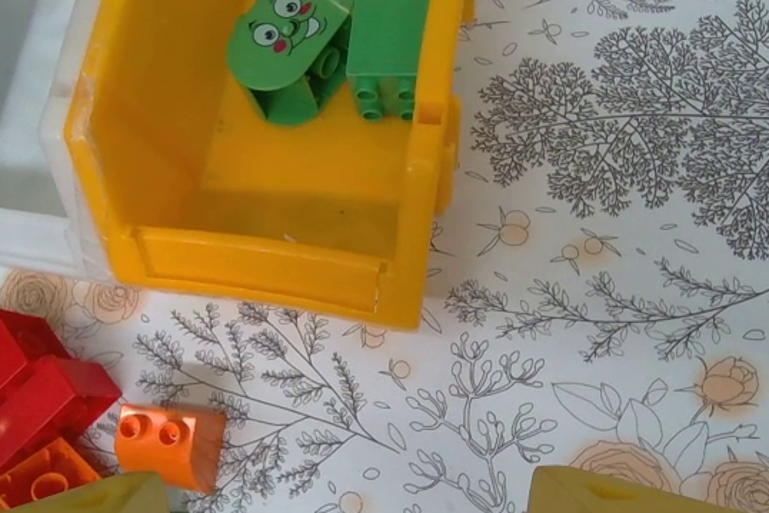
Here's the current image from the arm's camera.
If this photo were printed on clear film and viewed from the back, would the green brick at (388, 47) be on the right or left of the small orange brick at (169, 443)?
left
Looking through the wrist camera, on which side of the gripper would you not find the small orange brick at (169, 443): right or left?
right
